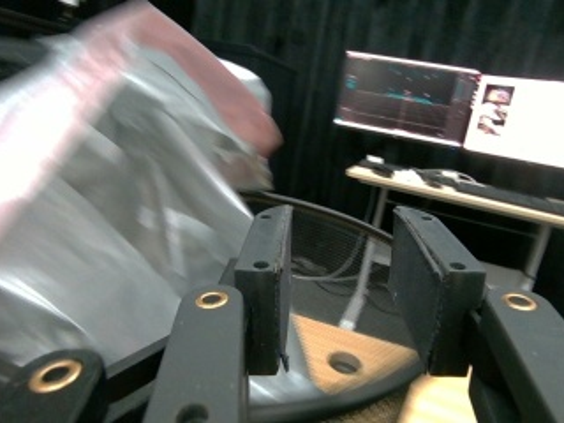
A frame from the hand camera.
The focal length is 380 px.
- Which is farther out, the spot at pixel (x=460, y=46) or the spot at pixel (x=277, y=29)? Answer in a sentence.
- The spot at pixel (x=277, y=29), it's more distant.
- Please verify whether the lens is less than 0.76 metres from the spot at pixel (x=541, y=238). Answer yes or no.
- No.
- Quick one: the spot at pixel (x=265, y=66) nearer the lens than the spot at pixel (x=311, y=57)? Answer yes or no.
- Yes.
- is the spot at pixel (x=547, y=215) nearer to camera compared to the spot at pixel (x=390, y=147)
Answer yes or no.
- Yes.
- Compute the norm of the vector from the spot at pixel (x=265, y=66) to the spot at pixel (x=390, y=147). Answer in m. Tell me briefly.
- About 0.7 metres apart.
